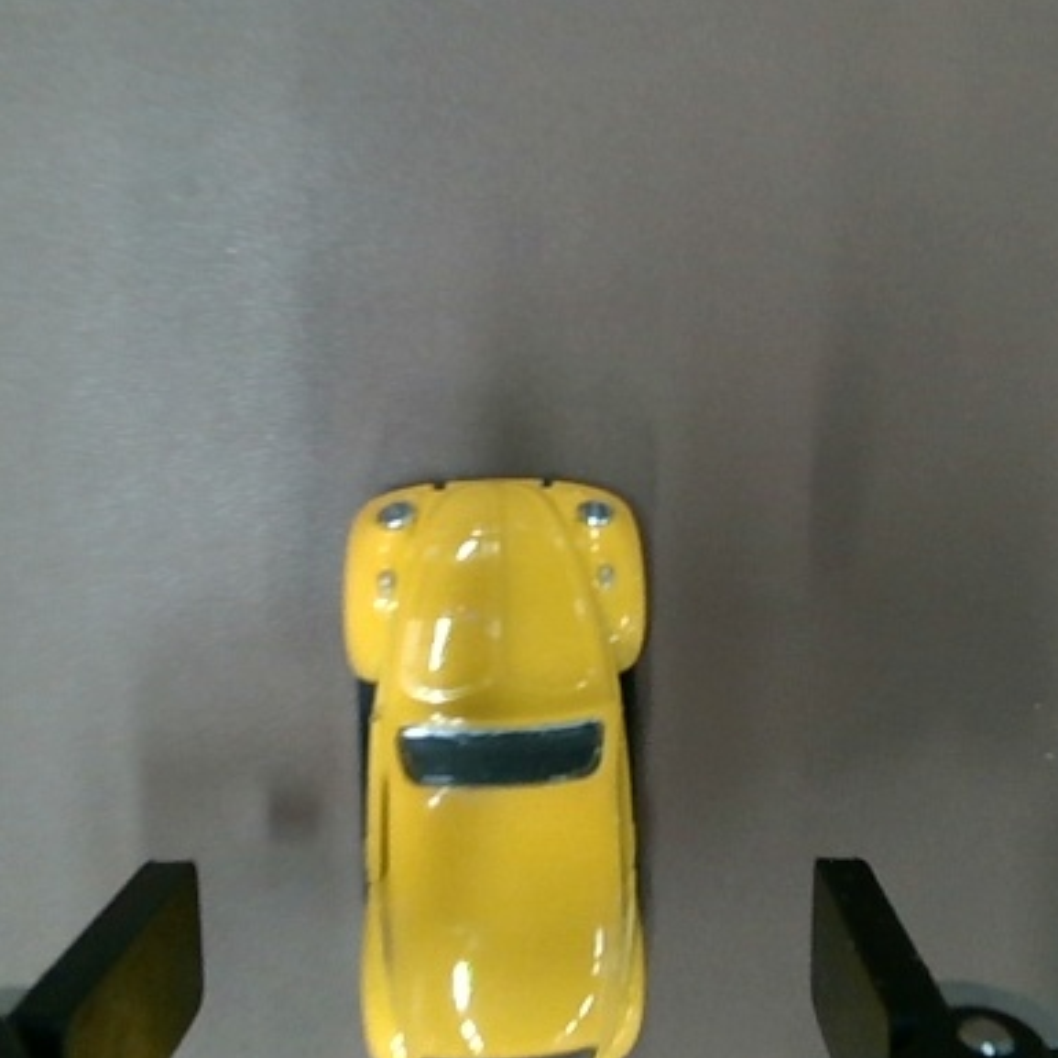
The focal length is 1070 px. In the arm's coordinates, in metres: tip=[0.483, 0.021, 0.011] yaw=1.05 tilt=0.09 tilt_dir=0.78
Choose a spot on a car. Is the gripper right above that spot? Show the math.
Car: pixel (501, 798)
Going straight down, the gripper lands at: (507, 881)
Gap right in the picture ≈ -0.001 m
Gap up in the picture ≈ 0.017 m
Picture right, in the arm's axes = (cos(yaw), sin(yaw)) = (cos(1.05), sin(1.05)) = (0.498, 0.867)
Picture up, in the arm's axes = (-sin(yaw), cos(yaw)) = (-0.867, 0.498)
Move = gap right · picture right + gap up · picture up = -0.001 · (0.498, 0.867) + 0.017 · (-0.867, 0.498) = (-0.015, 0.008) m
Goal = tip + move = (0.483, 0.021) + (-0.015, 0.008) = (0.468, 0.029) m
Distance to move = √((-0.015)² + 0.008²) = 0.017 m
Lined up (within 0.02 m)? 0.017 < 0.02, so yes
